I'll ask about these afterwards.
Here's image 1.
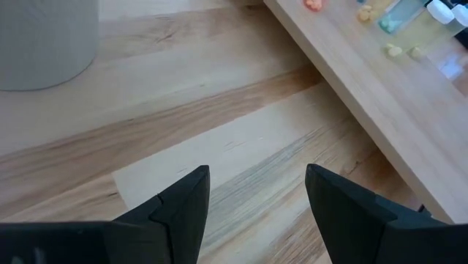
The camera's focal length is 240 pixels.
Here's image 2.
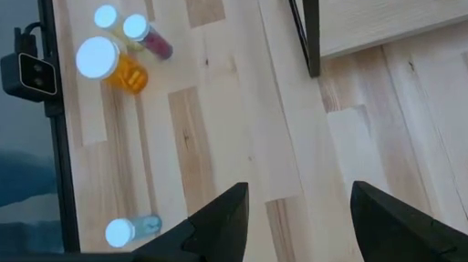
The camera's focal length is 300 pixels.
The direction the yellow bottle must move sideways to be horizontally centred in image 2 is right.
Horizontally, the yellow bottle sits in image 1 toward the right.
